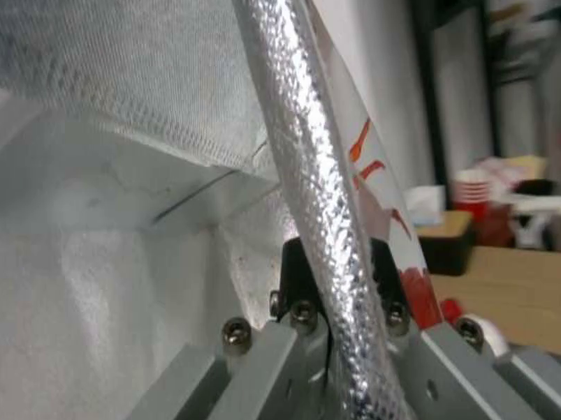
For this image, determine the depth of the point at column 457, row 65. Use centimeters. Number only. 93.1
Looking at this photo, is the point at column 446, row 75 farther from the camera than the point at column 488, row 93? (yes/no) no
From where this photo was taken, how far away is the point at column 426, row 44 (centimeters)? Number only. 75.2
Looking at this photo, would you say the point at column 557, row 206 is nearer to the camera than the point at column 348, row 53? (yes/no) no
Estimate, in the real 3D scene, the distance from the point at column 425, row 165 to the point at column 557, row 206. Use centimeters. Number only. 36.5
